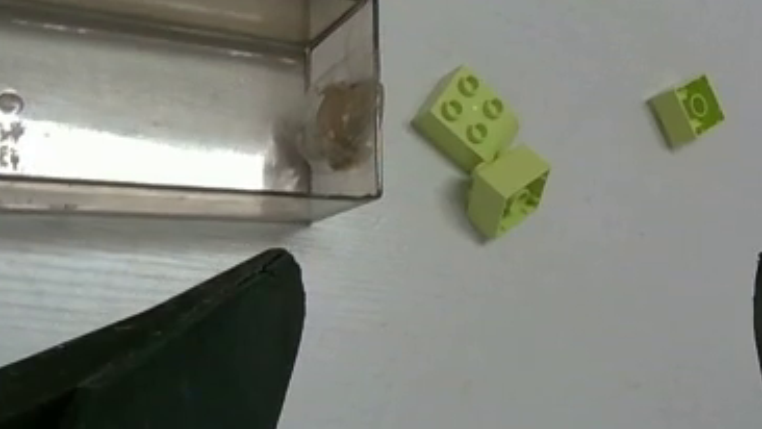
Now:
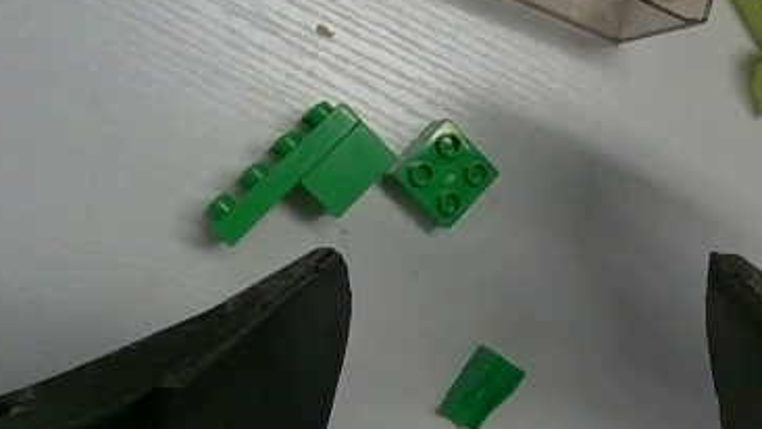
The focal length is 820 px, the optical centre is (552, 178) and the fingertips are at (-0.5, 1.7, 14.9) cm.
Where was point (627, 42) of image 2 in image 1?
[319, 221]
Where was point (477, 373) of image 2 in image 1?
out of view
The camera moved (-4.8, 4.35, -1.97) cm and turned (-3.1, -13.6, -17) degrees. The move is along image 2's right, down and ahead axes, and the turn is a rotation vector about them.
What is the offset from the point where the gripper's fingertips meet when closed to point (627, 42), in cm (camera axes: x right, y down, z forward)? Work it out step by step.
Same point in image 1: (319, 221)
Lens distortion: small
Corrected for the turn = (319, 221) rotated by (3.1, 13.6, 17) degrees = (521, 137)
Parallax in x = 521 - 627 = -106 px
Pixels from centre = 521 - 552 = -31 px
Depth = (focal length × move right - pixels from centre × move ahead) / parallax = (820 × (-4.8) - (-31) × (-1.97)) / (-106) = (-3936 - 61.07) / (-106) = -3997.07 / (-106) = 37.7 cm
Right of the camera = (x - centre x) × depth / focal length = (627 - 552) × 37.7 / 820 = 3.4 cm
Down from the camera = (y - centre y) × depth / focal length = (42 - 178) × 37.7 / 820 = -6.3 cm
From the fingertips = (right, down, depth) - fingertips = (3.4, -6.3, 37.7) - (-0.5, 1.7, 14.9) = (3.9, -8.0, 22.8) cm
Would the fingertips close on that exact spot? no
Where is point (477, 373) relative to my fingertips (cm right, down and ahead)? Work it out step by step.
Same point in image 1: out of view, so can't triangulate
Estimated depth ≈ 33.6 cm
Right of the camera = (x - centre x) × depth / focal length = (477 - 552) × 33.6 / 820 = -3.1 cm
Down from the camera = (y - centre y) × depth / focal length = (373 - 178) × 33.6 / 820 = 8.0 cm
From the fingertips = (right, down, depth) - fingertips = (-3.1, 8.0, 33.6) - (-0.5, 1.7, 14.9) = (-2.6, 6.3, 18.7) cm
Would the fingertips close on that exact spot? no
